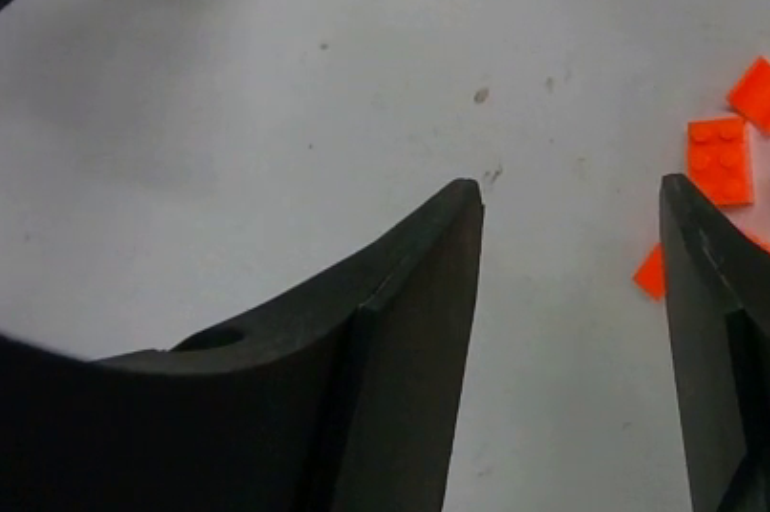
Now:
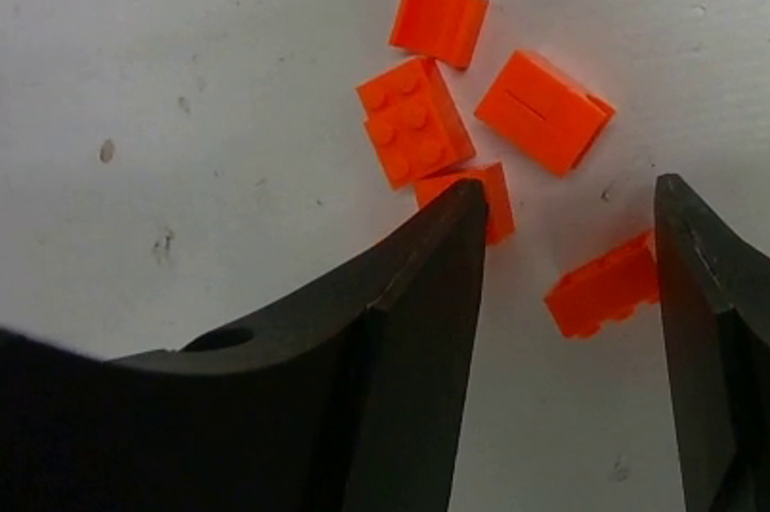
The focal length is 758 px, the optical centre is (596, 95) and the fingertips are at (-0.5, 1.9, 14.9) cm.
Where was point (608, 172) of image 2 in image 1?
out of view
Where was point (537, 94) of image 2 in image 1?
out of view
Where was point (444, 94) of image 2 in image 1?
[747, 150]
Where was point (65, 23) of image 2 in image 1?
out of view
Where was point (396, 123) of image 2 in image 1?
[712, 157]
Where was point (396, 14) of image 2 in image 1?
[738, 80]
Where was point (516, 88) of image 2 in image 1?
out of view
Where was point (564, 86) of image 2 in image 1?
out of view
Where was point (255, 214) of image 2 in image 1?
[567, 180]
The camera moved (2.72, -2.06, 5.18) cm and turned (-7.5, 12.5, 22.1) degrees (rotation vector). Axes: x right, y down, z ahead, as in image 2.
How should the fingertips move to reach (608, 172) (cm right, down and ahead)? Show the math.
Same point in image 1: out of view, so can't triangulate
Depth by eye ≈ 16.3 cm
Right of the camera = (x - centre x) * depth / focal length = (608 - 596) * 16.3 / 758 = 0.3 cm
Down from the camera = (y - centre y) * depth / focal length = (172 - 95) * 16.3 / 758 = 1.7 cm
Offset = (right, down, depth) - fingertips = (0.3, 1.7, 16.3) - (-0.5, 1.9, 14.9) = (0.8, -0.2, 1.4) cm
Between the fingers? maybe
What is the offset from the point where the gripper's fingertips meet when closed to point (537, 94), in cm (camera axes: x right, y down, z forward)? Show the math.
Same point in image 1: out of view, so can't triangulate
Depth by eye ≈ 14.9 cm
Right of the camera = (x - centre x) * depth / focal length = (537 - 596) * 14.9 / 758 = -1.2 cm
Down from the camera = (y - centre y) * depth / focal length = (94 - 95) * 14.9 / 758 = 0.0 cm
Offset = (right, down, depth) - fingertips = (-1.2, 0.0, 14.9) - (-0.5, 1.9, 14.9) = (-0.7, -1.9, 0.0) cm
Between the fingers? maybe
